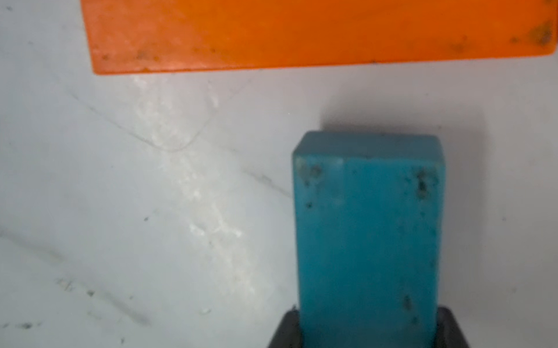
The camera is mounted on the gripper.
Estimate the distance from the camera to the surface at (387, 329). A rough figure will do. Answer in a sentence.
The surface at (387, 329) appears at a camera distance of 8 centimeters.
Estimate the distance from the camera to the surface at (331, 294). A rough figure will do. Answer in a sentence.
The surface at (331, 294) appears at a camera distance of 8 centimeters.
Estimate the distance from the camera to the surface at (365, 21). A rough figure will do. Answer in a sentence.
The surface at (365, 21) appears at a camera distance of 7 centimeters.
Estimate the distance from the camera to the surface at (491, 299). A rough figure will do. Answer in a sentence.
The surface at (491, 299) appears at a camera distance of 10 centimeters.
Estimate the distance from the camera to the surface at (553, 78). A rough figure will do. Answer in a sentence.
The surface at (553, 78) appears at a camera distance of 7 centimeters.
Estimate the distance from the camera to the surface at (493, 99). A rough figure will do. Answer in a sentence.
The surface at (493, 99) appears at a camera distance of 8 centimeters.
